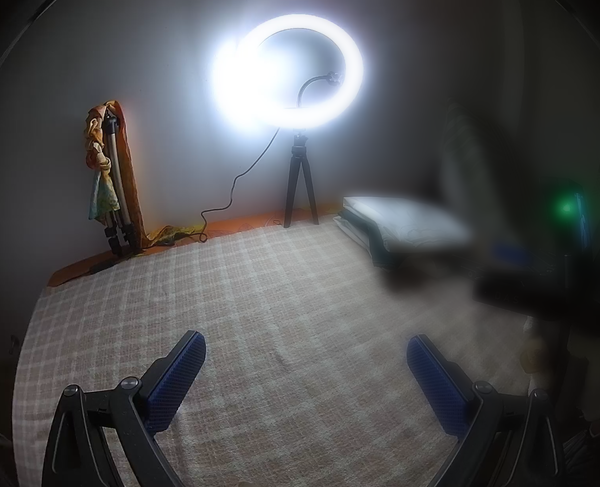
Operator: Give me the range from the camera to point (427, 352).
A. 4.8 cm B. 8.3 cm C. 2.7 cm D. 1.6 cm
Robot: B
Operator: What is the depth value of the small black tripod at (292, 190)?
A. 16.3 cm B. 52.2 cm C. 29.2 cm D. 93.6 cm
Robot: B
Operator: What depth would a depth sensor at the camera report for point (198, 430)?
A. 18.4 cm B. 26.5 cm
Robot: A
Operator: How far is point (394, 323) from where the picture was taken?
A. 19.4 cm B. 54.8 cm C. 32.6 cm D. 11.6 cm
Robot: C
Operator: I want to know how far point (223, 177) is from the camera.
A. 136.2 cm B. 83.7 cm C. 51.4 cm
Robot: C
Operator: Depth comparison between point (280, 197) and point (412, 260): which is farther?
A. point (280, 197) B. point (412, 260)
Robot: A
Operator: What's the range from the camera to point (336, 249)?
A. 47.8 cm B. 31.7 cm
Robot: A
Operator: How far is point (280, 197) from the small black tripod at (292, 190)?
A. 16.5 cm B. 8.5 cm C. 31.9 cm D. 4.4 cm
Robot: B
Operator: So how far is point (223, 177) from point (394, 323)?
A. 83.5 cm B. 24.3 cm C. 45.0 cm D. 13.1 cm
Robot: C
